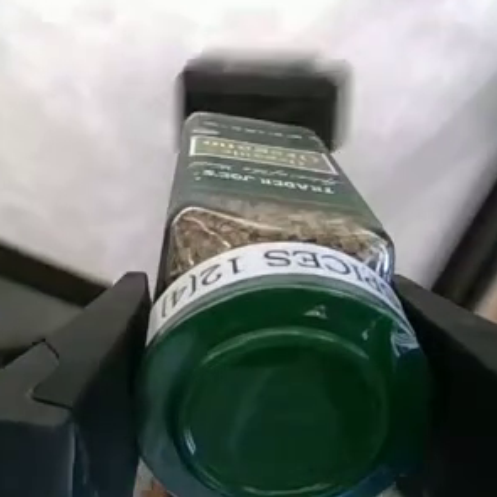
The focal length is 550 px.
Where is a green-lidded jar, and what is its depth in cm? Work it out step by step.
Location: (283, 384)
Opposite edges: (154, 304), (410, 326)
Size in pixels = sqrt((410 - 154)^2 + (326 - 304)^2) = 257 px
Actual size ≈ 3.8 cm
Depth = focal length * actual size / size in pixels = 550 * 3.8 / 257 = 8.1 cm
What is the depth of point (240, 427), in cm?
7.9
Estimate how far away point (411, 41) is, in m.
0.258
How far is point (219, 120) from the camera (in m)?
0.157
